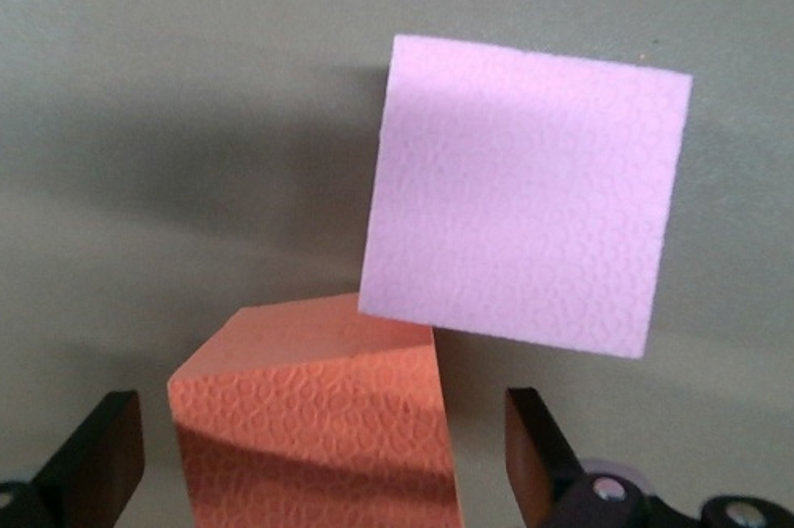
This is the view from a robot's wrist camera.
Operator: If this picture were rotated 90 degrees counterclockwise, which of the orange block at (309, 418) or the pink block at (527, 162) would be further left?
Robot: the pink block
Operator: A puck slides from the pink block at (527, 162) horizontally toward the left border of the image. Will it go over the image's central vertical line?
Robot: yes
